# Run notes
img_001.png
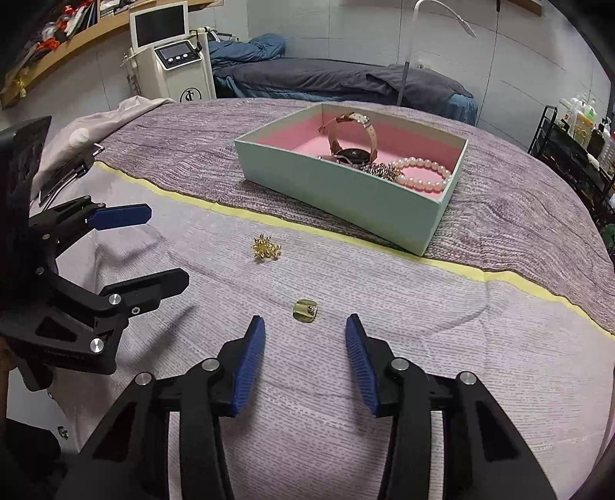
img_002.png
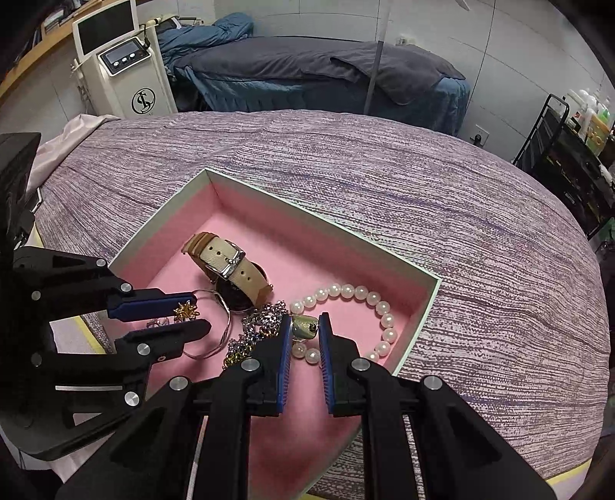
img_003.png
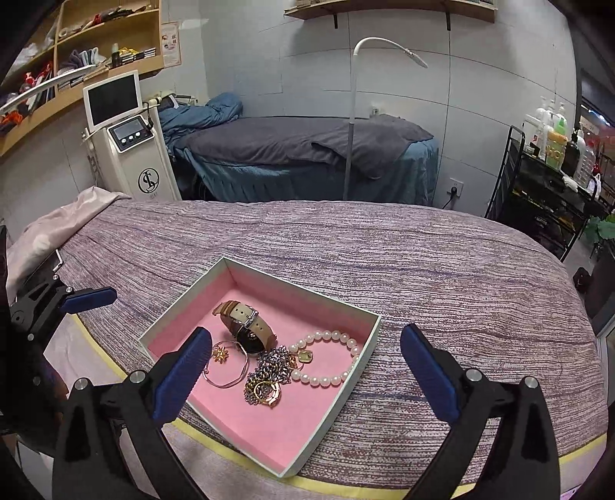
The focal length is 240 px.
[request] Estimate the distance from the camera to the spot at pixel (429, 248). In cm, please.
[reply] The depth is 29.3 cm.
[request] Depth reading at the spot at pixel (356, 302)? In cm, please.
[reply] Around 25.5 cm.
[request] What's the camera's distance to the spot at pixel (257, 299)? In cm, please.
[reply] Around 27.8 cm.
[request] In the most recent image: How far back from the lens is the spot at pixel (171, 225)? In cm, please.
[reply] Depth: 44.9 cm.
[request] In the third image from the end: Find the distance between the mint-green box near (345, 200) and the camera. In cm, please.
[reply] Depth: 16.8 cm.
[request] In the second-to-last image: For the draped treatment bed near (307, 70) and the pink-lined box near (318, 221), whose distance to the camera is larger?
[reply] the draped treatment bed
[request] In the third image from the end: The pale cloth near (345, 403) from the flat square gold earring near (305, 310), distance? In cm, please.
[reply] 5.8 cm or so.
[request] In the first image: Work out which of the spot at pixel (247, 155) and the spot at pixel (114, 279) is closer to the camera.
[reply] The spot at pixel (114, 279) is in front.
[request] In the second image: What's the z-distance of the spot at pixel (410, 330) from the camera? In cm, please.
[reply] Roughly 11.2 cm.
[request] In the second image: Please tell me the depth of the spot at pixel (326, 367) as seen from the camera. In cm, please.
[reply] It's about 8.0 cm away.
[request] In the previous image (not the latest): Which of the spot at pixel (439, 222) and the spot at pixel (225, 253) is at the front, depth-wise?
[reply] The spot at pixel (225, 253), it seems.
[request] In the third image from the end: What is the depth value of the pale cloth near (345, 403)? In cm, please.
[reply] Around 9.8 cm.
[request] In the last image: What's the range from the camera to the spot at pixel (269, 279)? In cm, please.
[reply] I'd estimate 24.2 cm.
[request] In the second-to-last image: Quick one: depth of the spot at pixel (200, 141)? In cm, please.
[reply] It's 30.1 cm away.
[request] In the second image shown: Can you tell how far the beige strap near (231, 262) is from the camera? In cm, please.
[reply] 12.3 cm.
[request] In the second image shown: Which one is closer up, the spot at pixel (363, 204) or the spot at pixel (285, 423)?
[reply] I'd say the spot at pixel (285, 423).
